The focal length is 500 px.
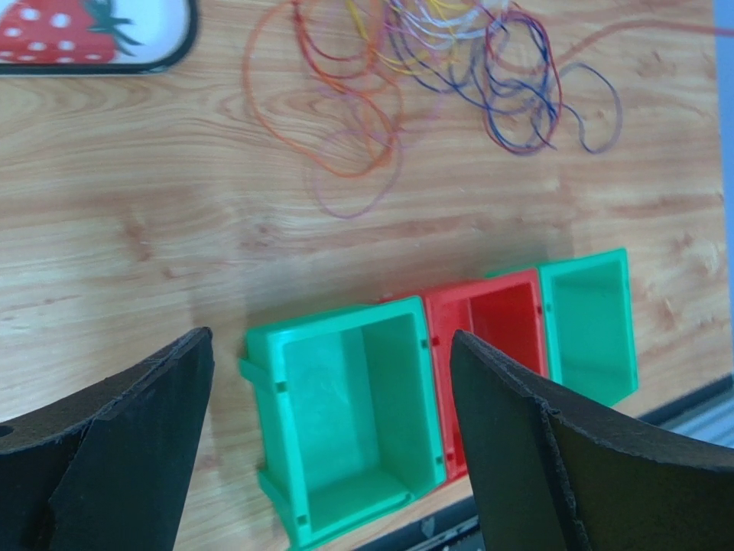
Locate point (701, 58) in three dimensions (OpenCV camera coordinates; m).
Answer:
(0.451, -0.293, 0.699)

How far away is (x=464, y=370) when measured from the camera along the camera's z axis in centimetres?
13.4

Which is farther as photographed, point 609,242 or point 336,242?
point 609,242

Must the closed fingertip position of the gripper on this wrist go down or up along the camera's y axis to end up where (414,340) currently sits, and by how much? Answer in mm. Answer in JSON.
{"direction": "down", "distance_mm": 26}

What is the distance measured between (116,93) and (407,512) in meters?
0.419

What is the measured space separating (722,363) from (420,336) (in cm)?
61.2

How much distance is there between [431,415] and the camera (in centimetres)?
36.5

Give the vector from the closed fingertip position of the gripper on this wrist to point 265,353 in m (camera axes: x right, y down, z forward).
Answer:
(-0.052, 0.028, 0.155)

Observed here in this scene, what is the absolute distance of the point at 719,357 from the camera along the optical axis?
73.5 cm

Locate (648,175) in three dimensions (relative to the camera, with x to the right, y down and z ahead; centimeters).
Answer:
(34.9, -12.4, 63.9)

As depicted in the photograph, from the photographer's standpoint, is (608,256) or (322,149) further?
(608,256)

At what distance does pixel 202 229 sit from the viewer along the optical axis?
35.4 cm

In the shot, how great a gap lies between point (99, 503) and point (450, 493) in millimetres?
460

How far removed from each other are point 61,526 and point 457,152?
45.9 centimetres

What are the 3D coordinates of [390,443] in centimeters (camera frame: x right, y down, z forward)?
(1.9, 14.1, 41.6)

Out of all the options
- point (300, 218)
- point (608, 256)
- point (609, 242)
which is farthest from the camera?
point (609, 242)

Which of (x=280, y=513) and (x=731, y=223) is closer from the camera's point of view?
(x=280, y=513)

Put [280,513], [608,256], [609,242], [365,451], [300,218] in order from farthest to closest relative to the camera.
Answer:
[609,242] > [608,256] > [365,451] > [300,218] > [280,513]

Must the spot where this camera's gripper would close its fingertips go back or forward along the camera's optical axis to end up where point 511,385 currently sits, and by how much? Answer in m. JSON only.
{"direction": "back", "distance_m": 0.047}

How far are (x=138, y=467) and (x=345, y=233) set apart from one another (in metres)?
0.336

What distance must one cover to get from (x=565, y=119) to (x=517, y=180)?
0.103 metres

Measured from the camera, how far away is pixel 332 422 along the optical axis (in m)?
0.411

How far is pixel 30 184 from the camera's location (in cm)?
29.8

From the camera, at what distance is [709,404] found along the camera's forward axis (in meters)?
0.733

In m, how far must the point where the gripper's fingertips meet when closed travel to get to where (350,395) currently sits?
0.283

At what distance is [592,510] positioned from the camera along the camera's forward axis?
2.74 inches

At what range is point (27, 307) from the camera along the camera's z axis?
0.976ft
